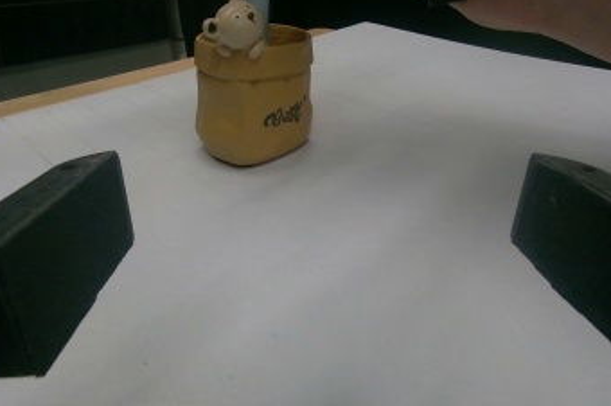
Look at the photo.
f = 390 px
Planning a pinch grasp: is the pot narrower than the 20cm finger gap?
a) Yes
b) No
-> a)
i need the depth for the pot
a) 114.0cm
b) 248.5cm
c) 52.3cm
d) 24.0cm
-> d)
